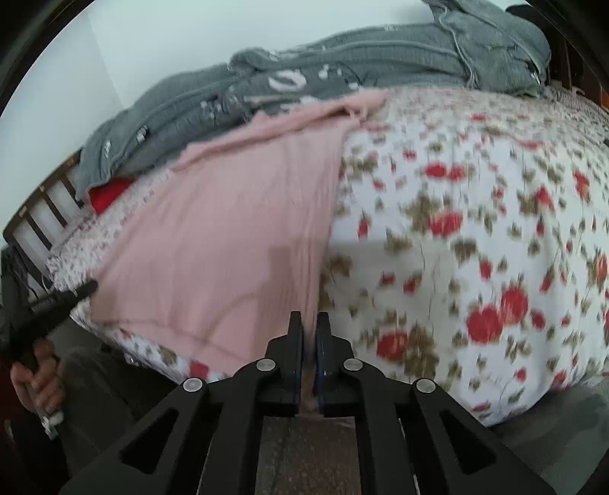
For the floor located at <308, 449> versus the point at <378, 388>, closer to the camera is the point at <378, 388>.
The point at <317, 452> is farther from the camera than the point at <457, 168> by 30.0 cm.
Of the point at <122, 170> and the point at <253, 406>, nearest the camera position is the point at <253, 406>.
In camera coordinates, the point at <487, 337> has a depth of 9.2 cm.
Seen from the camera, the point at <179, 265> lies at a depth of 17.6 cm.
